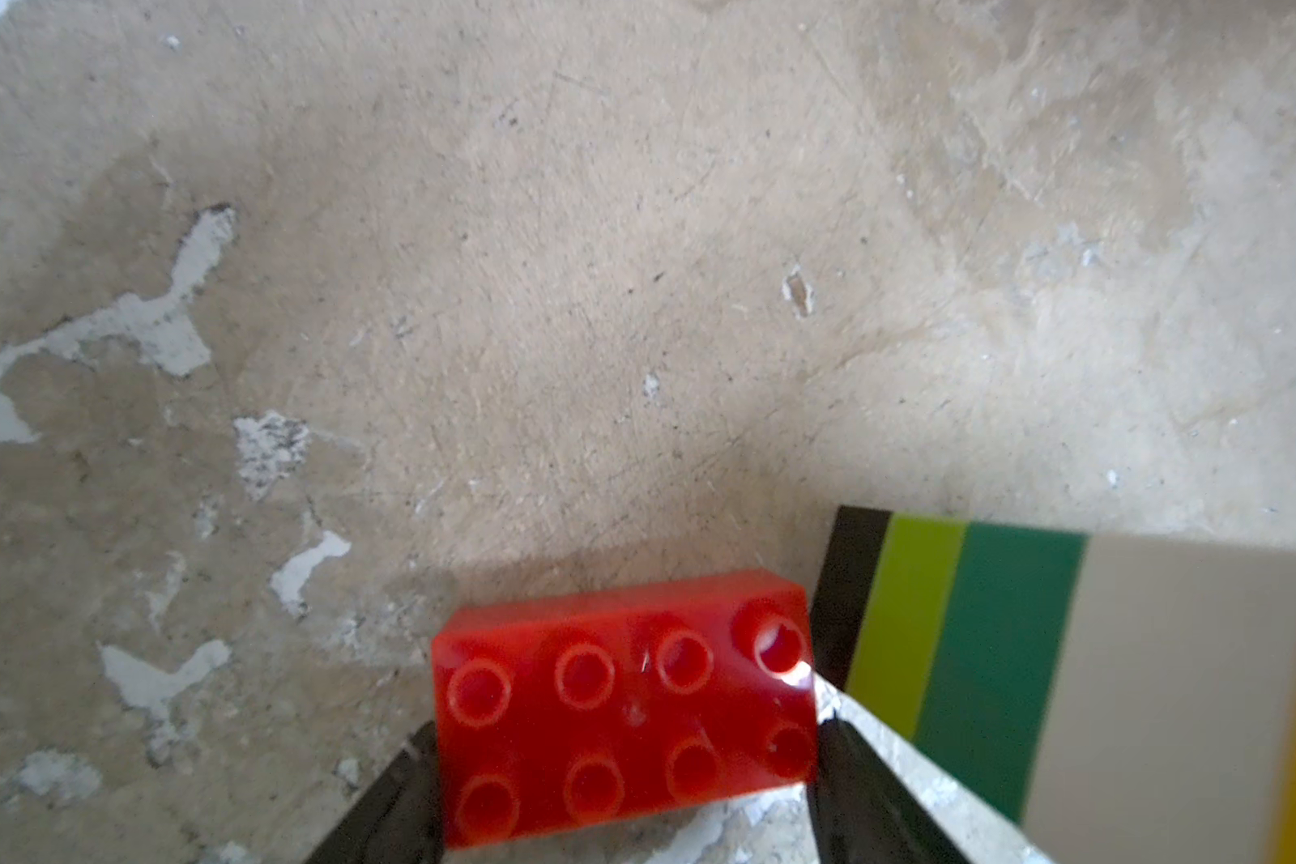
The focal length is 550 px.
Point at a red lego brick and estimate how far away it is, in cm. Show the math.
Location: (619, 702)
Opposite edges: (437, 731), (811, 680)
Apparent size = √((811 - 437)² + (731 - 680)²) = 377 px
Actual size ≈ 6.2 cm
Depth = focal length · actual size / apparent size = 550 · 6.2 / 377 = 9.0 cm
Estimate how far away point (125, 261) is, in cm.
10.3
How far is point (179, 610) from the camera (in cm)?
10.0
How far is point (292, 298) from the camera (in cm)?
10.6
